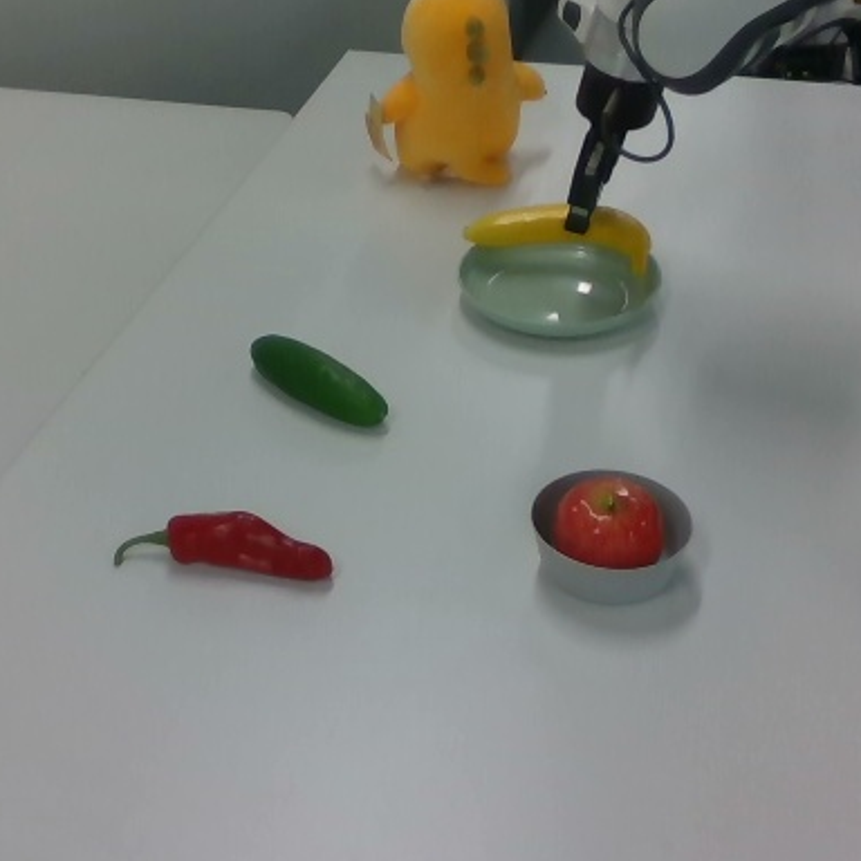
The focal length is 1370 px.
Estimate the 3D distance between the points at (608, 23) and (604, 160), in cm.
13.5
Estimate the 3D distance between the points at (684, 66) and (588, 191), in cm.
22.8
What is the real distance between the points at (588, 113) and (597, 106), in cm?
1.3
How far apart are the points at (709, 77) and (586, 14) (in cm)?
19.6
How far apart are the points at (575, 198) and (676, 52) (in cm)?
25.7
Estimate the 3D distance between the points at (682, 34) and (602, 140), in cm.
21.6
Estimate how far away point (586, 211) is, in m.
1.339
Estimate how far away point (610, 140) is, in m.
1.270
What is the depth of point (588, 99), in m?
1.260
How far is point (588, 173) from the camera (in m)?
1.269
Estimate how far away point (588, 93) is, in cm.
125.9
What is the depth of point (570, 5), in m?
1.264
